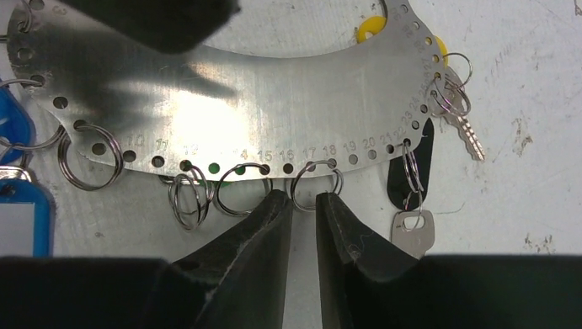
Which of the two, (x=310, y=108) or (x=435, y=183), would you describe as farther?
(x=435, y=183)

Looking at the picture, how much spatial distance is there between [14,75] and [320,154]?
0.369 ft

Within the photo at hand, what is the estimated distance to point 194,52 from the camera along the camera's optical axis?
0.141m

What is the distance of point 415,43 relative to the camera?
0.557 feet

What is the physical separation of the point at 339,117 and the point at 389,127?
0.024 meters

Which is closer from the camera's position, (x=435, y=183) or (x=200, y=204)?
(x=200, y=204)

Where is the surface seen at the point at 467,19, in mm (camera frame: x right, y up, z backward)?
(93, 76, -186)

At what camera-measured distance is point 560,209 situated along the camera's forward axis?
0.206m

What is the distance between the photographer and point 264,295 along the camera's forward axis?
9.8 centimetres

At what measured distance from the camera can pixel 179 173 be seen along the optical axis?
13.8 cm

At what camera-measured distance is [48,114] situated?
0.128m

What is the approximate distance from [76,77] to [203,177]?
55mm

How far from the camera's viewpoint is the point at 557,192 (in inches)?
8.08

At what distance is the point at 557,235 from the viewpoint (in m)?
0.205

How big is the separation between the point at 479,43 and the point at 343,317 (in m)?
0.175

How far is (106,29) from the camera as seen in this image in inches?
5.14

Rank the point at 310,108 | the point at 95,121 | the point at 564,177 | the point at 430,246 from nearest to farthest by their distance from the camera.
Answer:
1. the point at 95,121
2. the point at 310,108
3. the point at 430,246
4. the point at 564,177

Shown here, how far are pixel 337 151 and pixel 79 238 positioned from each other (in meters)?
0.103

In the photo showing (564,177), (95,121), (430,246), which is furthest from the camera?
(564,177)

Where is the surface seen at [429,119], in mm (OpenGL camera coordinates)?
(68, 22, -176)

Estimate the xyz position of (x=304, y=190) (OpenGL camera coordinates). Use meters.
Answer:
(0.006, -0.011, -0.157)

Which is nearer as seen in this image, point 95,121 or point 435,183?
point 95,121

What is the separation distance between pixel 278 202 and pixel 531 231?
157 mm
